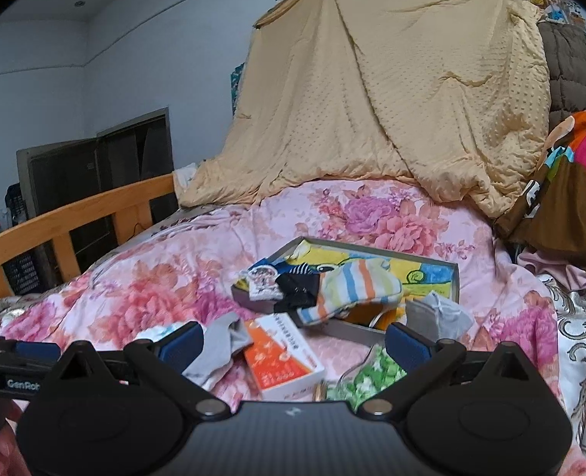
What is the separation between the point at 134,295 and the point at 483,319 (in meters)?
0.541

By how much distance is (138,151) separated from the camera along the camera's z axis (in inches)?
69.33

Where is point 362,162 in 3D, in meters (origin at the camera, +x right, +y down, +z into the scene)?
(0.187, -0.205, 0.736)

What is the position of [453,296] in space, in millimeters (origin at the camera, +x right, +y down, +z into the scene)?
(275, 98, 427)

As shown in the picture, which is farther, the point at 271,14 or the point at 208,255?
the point at 271,14

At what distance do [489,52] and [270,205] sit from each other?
34.87 inches

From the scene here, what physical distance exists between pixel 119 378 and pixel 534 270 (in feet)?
1.993

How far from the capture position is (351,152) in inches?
30.00

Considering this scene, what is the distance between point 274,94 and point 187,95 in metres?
0.656

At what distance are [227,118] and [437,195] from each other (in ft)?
3.680

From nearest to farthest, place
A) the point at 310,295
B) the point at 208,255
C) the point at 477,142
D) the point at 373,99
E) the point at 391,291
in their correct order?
the point at 391,291, the point at 310,295, the point at 208,255, the point at 477,142, the point at 373,99

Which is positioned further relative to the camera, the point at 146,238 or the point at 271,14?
the point at 271,14

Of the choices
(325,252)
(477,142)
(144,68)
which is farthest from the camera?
(144,68)

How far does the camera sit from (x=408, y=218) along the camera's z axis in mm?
630

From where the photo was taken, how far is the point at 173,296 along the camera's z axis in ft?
1.401

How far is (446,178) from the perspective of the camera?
0.578 m

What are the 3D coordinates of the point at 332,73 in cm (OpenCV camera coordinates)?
(13.8, -58.4, 88.3)

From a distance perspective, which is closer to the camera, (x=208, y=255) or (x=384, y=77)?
(x=208, y=255)

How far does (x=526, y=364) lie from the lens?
0.186ft

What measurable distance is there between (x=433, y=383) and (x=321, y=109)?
36.54 inches

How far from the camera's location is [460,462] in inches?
1.14

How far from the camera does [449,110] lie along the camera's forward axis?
75.8 centimetres

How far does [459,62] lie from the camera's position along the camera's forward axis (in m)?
0.720
